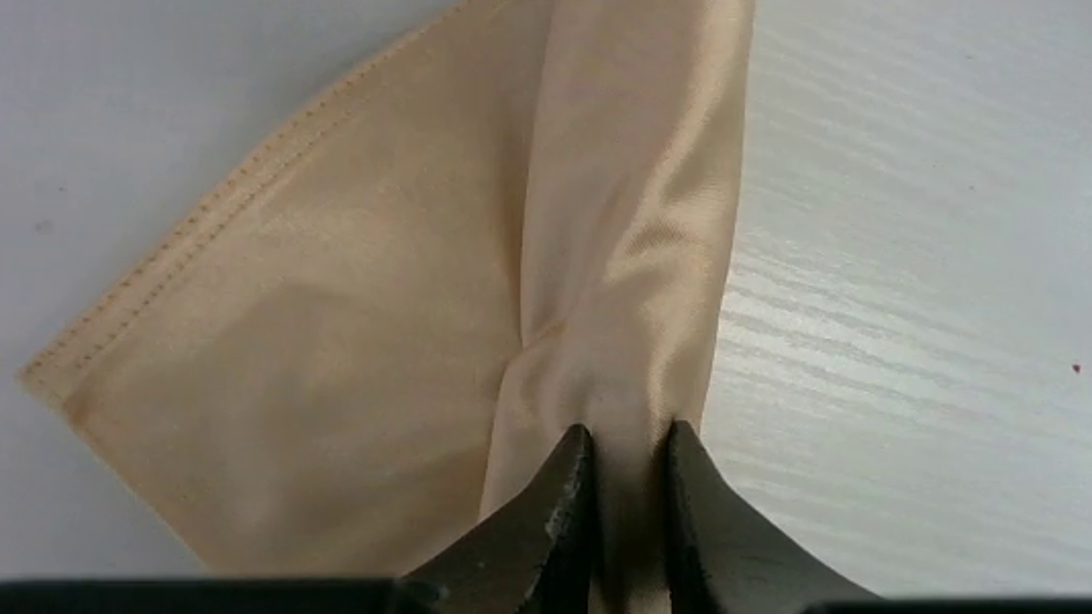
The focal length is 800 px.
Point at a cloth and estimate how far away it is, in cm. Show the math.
Pixel: (466, 262)
Opposite edges: (132, 272), (714, 342)
Span in pixels = √((714 − 132)² + (342 − 272)²) = 586 px
Actual span ≈ 11.5 cm
Distance from the camera = focal length × actual span / span in pixels = 800 × 11.5 / 586 = 15.7 cm
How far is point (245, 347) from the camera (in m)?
0.160
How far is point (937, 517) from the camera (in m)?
0.182
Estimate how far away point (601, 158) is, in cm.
14.9
